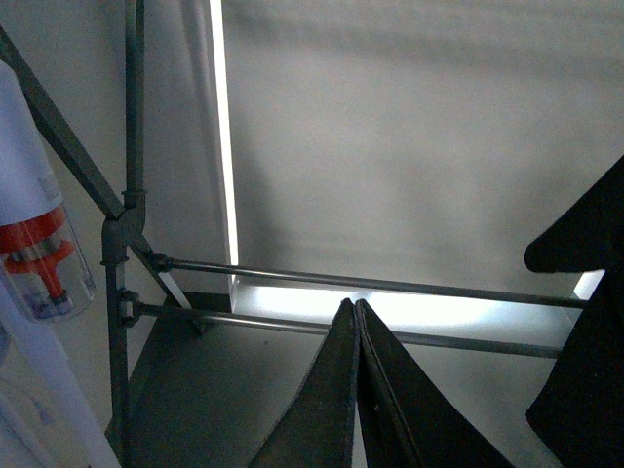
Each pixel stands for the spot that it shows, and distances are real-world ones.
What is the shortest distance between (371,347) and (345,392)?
1.4 centimetres

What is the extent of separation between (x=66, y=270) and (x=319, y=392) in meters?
0.582

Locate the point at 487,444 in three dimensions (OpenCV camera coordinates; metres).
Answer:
(0.027, 0.031, 0.059)

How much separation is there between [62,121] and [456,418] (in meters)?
0.722

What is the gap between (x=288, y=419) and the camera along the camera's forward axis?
0.202ft

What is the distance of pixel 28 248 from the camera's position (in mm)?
481

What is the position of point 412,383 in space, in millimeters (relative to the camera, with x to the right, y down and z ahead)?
(18, 26, 69)

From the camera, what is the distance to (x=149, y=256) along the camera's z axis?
1.036 m

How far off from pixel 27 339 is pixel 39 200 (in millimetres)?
236

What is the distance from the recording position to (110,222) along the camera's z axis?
0.819 metres

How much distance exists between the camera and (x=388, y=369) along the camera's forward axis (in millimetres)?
73

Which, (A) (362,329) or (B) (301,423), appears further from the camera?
(A) (362,329)

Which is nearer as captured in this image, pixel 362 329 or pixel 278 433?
pixel 278 433

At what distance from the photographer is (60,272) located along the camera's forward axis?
1.741 ft

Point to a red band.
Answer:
(32, 230)

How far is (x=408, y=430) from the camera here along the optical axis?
0.060 meters

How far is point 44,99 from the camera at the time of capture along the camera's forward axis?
0.563m
